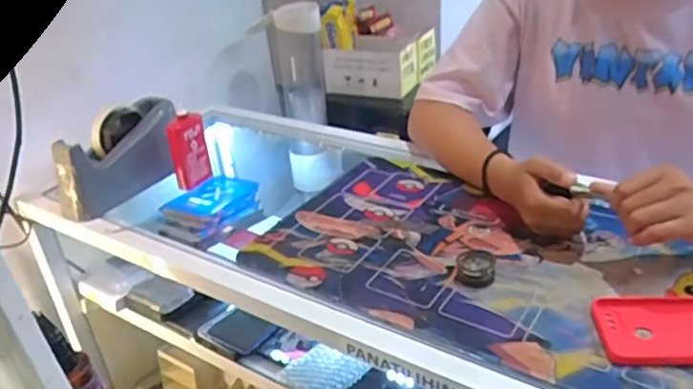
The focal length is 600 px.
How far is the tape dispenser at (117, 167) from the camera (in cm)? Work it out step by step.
Endpoints: (55, 172), (175, 112)
Actual size ≈ 18.0 cm
Size in pixels = √((175 − 55)² + (172 − 112)²) = 134 px
Distance from the camera = focal length × actual size ÷ size in pixels = 600 × 18.0 ÷ 134 = 80.6 cm
